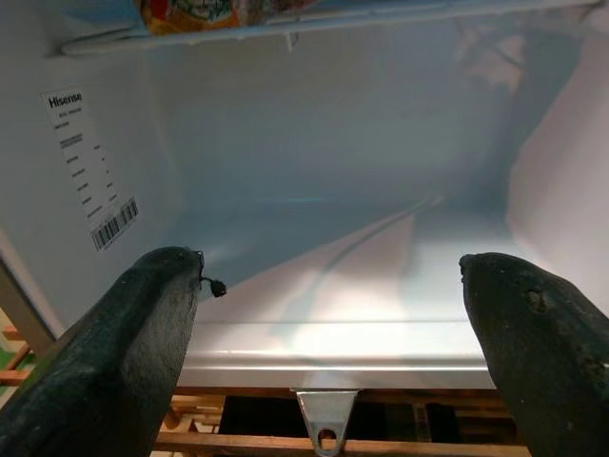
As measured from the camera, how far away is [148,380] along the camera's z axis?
0.226ft

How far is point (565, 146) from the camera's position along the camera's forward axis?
27.8 cm

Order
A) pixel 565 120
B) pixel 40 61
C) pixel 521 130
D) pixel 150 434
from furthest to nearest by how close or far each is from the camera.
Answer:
1. pixel 521 130
2. pixel 565 120
3. pixel 40 61
4. pixel 150 434

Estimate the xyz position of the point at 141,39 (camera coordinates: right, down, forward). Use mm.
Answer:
(-105, -120, 249)

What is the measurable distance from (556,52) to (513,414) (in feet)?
0.969

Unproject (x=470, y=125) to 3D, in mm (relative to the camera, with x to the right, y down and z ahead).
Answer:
(155, -92, 358)

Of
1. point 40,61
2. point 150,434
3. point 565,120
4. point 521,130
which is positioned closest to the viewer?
point 150,434

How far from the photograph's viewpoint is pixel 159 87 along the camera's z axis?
34.6 cm

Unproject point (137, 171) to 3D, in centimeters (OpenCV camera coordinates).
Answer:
(-14.2, -4.5, 32.9)

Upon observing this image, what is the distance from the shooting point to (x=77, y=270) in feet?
0.859

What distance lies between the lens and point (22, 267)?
0.746 ft

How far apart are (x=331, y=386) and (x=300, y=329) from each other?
43 millimetres

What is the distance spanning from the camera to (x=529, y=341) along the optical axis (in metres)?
0.072

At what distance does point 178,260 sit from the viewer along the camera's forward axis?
0.280ft

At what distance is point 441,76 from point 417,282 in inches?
7.15

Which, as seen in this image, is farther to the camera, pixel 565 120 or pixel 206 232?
pixel 206 232

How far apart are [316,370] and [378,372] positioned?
0.134 ft

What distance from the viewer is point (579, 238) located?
267 mm

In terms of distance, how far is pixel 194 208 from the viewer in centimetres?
41.1

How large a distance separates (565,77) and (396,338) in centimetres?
22.0

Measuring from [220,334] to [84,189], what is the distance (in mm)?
139

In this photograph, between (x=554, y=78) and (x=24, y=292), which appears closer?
(x=24, y=292)

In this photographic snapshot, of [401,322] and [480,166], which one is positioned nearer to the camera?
[401,322]
